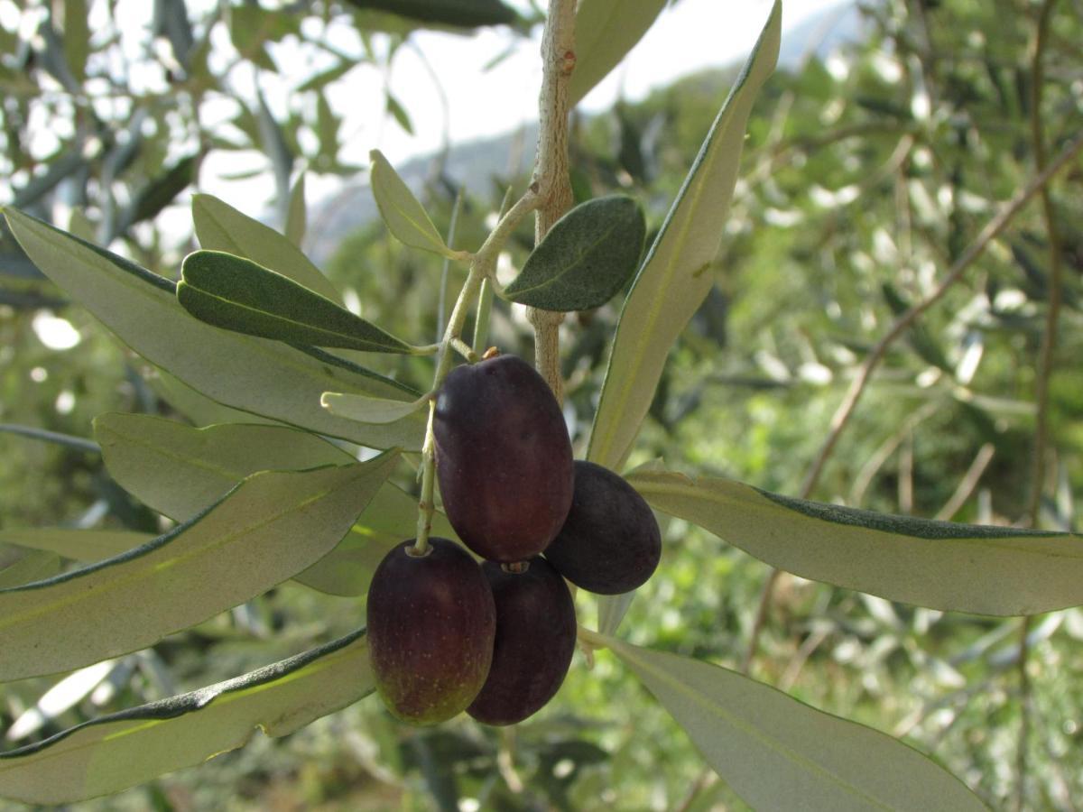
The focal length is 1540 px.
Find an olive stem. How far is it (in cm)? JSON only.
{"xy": [453, 343], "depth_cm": 17.1}
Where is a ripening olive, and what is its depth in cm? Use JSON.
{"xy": [430, 632], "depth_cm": 16.2}
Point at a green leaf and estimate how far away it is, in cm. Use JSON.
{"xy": [207, 345], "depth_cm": 18.2}
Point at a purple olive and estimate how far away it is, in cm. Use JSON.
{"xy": [503, 459], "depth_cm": 16.0}
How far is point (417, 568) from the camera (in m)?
0.16
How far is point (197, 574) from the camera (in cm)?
16.4
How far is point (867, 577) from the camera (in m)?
0.17
